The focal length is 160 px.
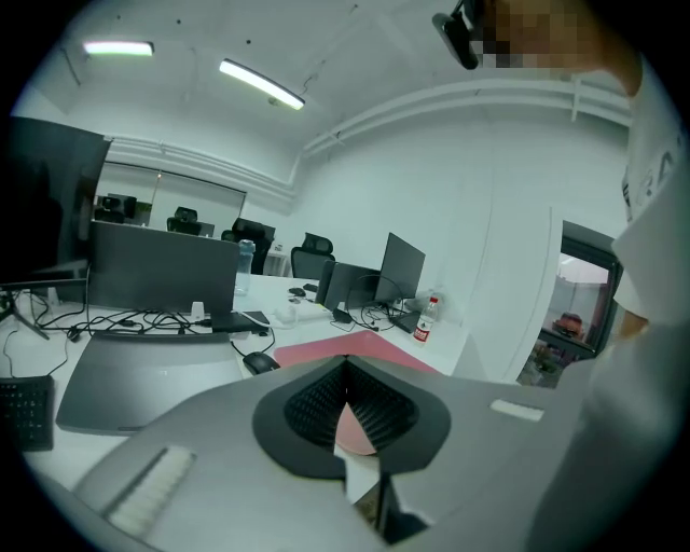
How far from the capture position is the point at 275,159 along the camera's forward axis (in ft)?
8.951

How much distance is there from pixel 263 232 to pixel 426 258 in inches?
69.13

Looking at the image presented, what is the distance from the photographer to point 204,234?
2.428 metres

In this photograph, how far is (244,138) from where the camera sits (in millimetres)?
2202

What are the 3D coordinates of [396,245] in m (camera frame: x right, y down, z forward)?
(0.276, -0.157, 0.832)

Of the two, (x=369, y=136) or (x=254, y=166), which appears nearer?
(x=369, y=136)

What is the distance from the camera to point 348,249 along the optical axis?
216.3 centimetres

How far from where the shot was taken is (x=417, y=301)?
1186 mm

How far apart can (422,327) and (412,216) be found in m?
1.312

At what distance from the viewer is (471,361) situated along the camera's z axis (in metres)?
1.018

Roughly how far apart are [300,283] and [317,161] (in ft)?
10.662

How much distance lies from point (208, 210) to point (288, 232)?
175.6 cm

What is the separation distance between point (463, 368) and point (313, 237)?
1.780 m

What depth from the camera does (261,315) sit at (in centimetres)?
52.9

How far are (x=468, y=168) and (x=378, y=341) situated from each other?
1738mm

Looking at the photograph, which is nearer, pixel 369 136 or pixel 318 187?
pixel 369 136

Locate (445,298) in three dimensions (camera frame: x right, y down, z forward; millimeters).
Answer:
(875, 202, 1258)

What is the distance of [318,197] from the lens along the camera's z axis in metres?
2.849

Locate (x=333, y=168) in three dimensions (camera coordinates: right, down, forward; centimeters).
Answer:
(-19.6, -195.2, 266.4)

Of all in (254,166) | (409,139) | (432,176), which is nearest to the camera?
(432,176)

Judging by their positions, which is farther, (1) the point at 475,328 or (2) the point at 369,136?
(2) the point at 369,136

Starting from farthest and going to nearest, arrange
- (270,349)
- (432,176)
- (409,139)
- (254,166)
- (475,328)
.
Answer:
(254,166)
(409,139)
(432,176)
(475,328)
(270,349)

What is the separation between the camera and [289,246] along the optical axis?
341.7 centimetres
